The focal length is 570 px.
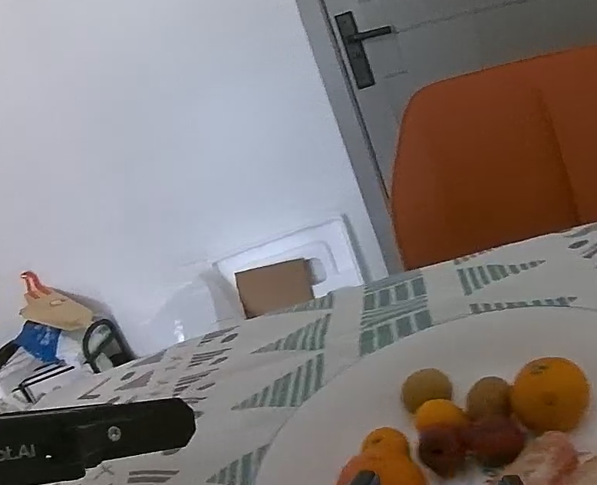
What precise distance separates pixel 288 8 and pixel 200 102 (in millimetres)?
389

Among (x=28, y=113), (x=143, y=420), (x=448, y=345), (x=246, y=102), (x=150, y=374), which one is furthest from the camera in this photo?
(x=28, y=113)

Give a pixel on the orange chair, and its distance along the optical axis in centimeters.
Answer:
(572,147), 69.7 centimeters

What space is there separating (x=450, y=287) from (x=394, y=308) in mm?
49

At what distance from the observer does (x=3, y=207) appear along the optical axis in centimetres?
198.5

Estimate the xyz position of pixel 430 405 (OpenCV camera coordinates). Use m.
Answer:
(0.064, 0.080, 0.267)

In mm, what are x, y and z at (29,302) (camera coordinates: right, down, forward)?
(-1004, 172, 1945)

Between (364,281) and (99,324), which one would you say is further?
(99,324)

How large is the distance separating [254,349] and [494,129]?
43.9 centimetres

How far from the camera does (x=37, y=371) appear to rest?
1.932m

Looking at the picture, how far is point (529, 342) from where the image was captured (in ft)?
0.924

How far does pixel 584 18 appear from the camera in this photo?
145.1 cm

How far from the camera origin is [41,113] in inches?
73.00

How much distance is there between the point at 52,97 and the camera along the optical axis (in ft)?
6.003

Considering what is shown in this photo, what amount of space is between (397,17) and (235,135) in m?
0.596

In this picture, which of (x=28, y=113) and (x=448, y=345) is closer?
(x=448, y=345)

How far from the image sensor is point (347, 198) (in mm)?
1752

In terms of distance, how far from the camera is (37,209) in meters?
1.960
